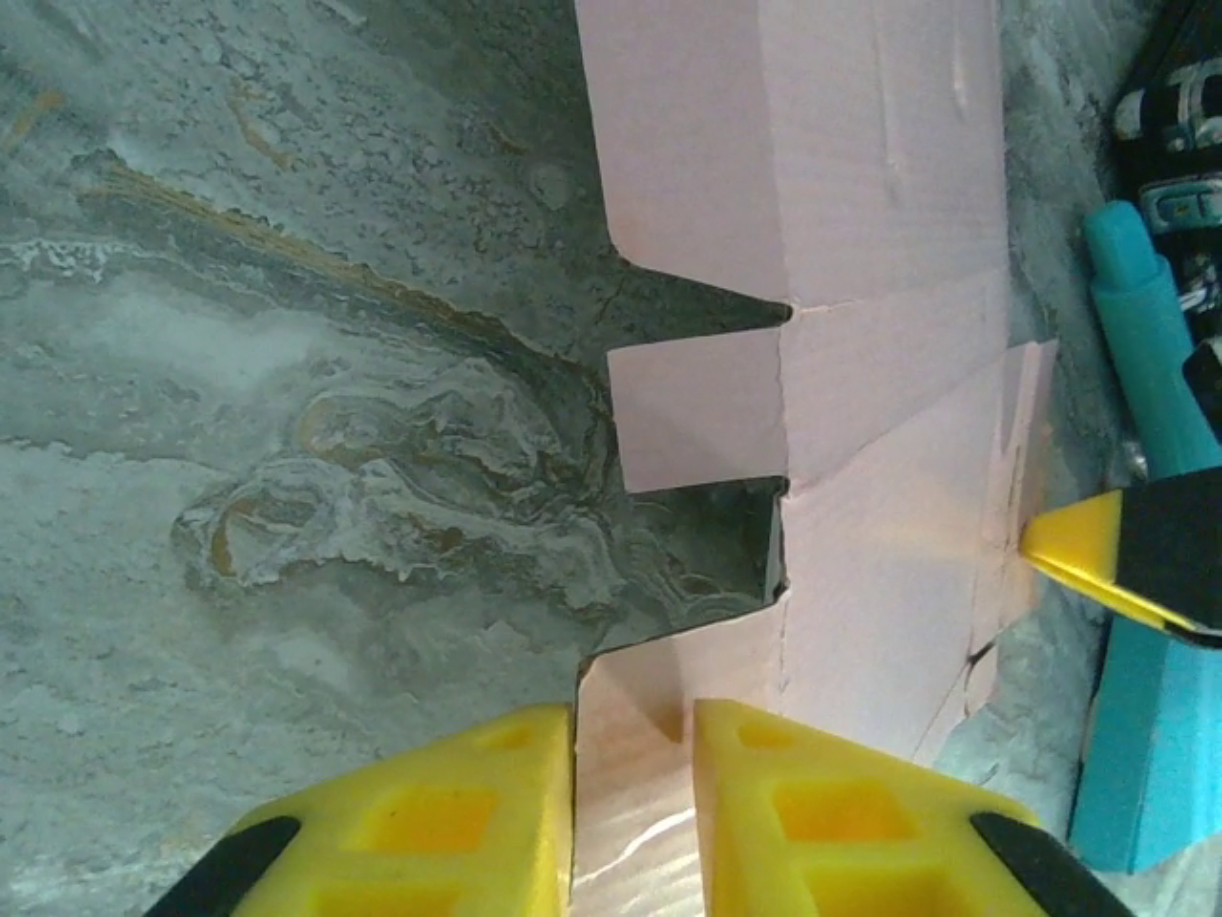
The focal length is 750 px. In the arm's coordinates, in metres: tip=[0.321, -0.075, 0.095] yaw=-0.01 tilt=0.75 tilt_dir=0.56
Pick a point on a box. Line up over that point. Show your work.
Box: pixel (799, 151)
Going straight down, the gripper lands at: (388, 604)
Gap right in the picture: about 0.054 m
Gap up in the picture: about 0.087 m
Picture right, in the arm's axes = (cos(yaw), sin(yaw)) = (cos(-0.01), sin(-0.01)) = (1.000, -0.010)
Picture up, in the arm's axes = (-sin(yaw), cos(yaw)) = (0.010, 1.000)
Move = gap right * picture right + gap up * picture up = 0.054 * (1.000, -0.010) + 0.087 * (0.010, 1.000) = (0.055, 0.086) m
New position = tip + move = (0.321, -0.075) + (0.055, 0.086) = (0.376, 0.011) m
Length of the move = sqrt(0.055^2 + 0.086^2) = 0.102 m
Lined up before moving (within 0.02 m)? 0.102 >= 0.02, so no
